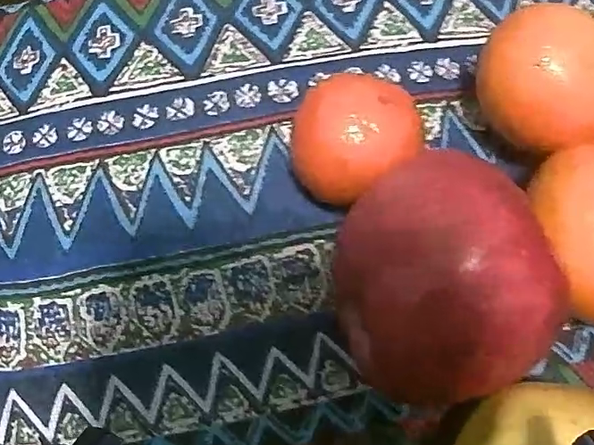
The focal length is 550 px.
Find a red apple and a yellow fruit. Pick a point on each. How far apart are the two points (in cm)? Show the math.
Red apple: pixel (449, 287), depth ≈ 13.2 cm
Yellow fruit: pixel (514, 444), depth ≈ 13.4 cm
Offset across the image ≈ 4.5 cm
Depth offset = 13.4 - 13.2 = 0.2 cm
Distance = √(offset across the image² + depth offset²) = √(4.5² + 0.2²) = 4.5 cm
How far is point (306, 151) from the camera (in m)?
0.18
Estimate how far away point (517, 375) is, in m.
0.15
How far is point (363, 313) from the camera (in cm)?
14.5
